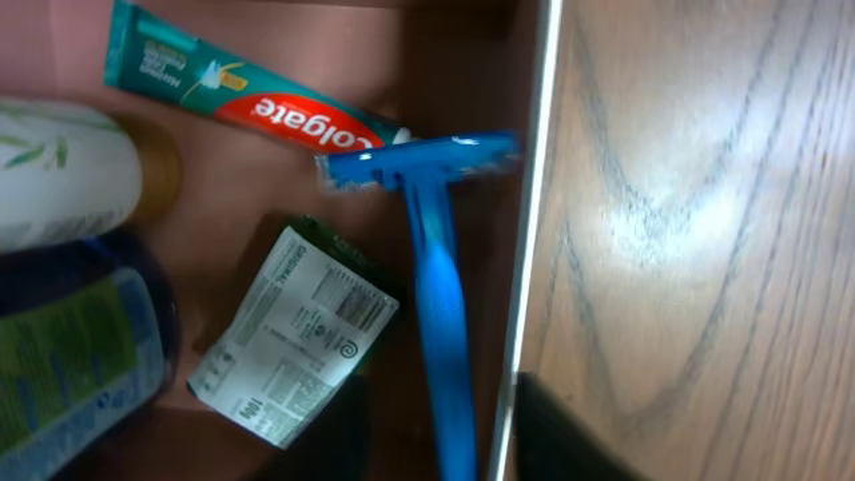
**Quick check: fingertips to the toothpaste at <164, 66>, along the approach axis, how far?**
11 cm

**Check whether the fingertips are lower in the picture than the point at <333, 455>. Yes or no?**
no

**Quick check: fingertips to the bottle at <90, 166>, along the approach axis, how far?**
6 cm

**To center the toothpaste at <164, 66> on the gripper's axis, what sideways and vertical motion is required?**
10 cm left, 6 cm up

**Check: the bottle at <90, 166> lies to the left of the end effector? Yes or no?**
yes

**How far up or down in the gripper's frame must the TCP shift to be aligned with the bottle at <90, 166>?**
3 cm up

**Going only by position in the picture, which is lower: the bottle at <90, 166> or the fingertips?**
the fingertips

